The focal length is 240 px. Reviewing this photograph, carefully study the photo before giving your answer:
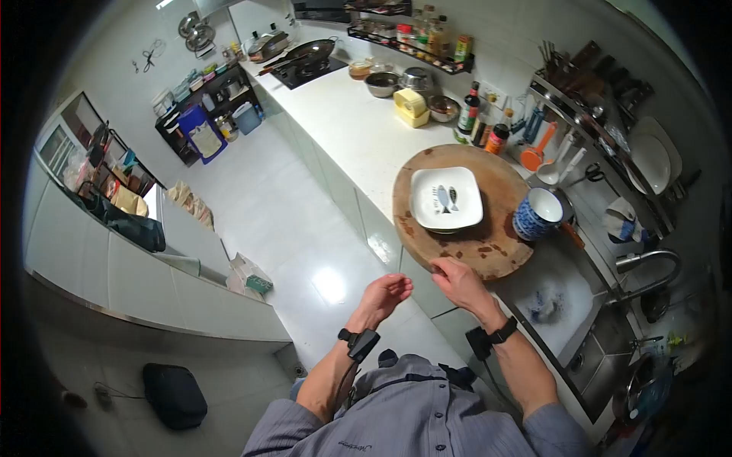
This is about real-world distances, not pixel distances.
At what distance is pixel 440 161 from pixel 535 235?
38.3cm

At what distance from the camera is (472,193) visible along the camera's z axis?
603 millimetres

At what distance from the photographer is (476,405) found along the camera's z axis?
0.317m

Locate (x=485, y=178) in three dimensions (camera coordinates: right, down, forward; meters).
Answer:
(0.335, -0.187, 0.687)

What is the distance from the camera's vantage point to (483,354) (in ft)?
1.297

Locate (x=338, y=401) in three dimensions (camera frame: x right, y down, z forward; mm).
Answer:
(-84, 321, 368)

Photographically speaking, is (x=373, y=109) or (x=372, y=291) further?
(x=373, y=109)

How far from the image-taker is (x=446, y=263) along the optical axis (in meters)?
0.457

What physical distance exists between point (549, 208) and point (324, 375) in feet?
2.244

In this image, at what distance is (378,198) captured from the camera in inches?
30.57

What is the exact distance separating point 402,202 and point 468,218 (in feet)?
0.664

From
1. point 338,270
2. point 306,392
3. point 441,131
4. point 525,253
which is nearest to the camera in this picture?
point 306,392

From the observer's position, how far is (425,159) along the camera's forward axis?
0.742m

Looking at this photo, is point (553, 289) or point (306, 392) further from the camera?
point (553, 289)

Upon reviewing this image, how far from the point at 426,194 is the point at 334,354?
473mm

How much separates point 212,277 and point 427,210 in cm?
124.3

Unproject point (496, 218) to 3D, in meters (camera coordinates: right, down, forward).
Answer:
(0.345, -0.054, 0.643)

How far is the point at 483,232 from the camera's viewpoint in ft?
2.055

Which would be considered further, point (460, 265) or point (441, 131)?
point (441, 131)

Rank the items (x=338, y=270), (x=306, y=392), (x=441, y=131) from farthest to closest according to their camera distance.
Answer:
(x=338, y=270) > (x=441, y=131) > (x=306, y=392)

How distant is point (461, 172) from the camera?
0.623 m

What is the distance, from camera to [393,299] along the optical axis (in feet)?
1.808

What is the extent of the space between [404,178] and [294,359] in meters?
1.301
